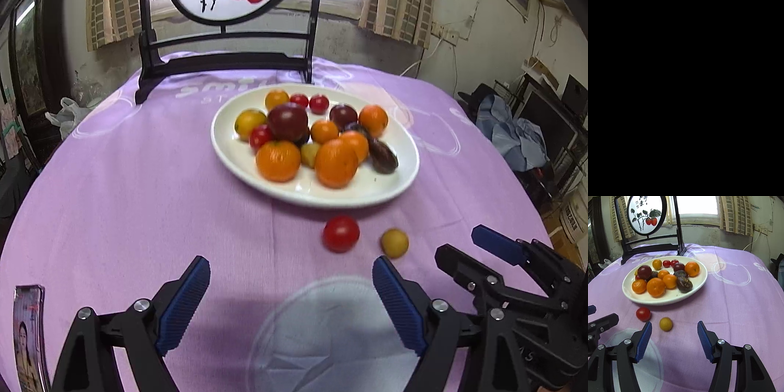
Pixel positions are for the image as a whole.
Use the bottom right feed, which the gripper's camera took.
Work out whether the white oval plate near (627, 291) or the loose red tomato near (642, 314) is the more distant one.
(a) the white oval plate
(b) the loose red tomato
(a) the white oval plate
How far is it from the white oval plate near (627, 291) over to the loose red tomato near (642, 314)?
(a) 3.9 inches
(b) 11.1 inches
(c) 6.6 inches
(a) 3.9 inches
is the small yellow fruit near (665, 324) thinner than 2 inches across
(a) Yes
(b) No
(a) Yes
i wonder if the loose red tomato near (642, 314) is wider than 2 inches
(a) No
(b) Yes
(a) No
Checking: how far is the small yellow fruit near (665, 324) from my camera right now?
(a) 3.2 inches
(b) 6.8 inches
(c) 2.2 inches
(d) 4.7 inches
(b) 6.8 inches
